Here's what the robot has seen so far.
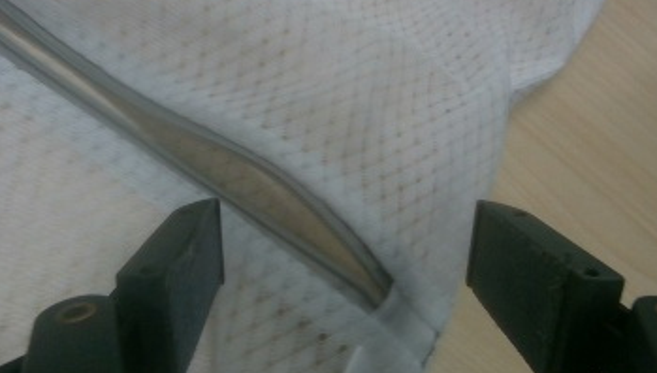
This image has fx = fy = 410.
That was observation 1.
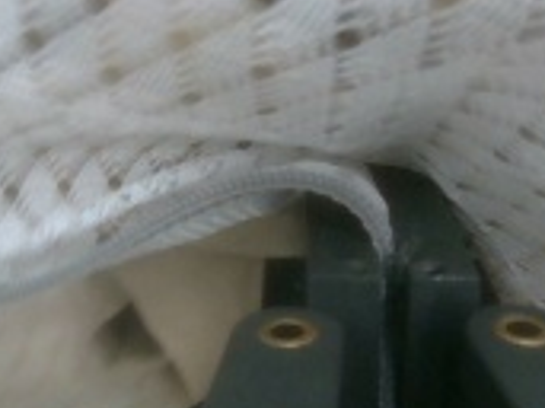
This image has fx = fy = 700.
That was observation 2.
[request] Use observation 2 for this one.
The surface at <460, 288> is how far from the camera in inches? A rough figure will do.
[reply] 3
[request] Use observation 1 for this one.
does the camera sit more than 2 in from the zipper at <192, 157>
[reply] yes
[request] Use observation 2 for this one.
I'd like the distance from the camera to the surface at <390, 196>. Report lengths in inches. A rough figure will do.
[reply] 4
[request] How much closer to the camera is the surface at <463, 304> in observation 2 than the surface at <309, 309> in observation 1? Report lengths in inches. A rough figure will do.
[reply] 1
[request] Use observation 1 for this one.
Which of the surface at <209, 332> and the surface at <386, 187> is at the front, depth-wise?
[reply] surface at <209, 332>
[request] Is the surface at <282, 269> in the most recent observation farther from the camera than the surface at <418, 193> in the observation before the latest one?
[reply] no
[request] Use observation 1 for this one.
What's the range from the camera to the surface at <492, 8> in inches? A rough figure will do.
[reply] 8
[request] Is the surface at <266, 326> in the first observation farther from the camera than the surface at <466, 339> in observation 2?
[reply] yes
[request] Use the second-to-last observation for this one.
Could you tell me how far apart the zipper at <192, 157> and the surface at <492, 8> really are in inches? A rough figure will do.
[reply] 7
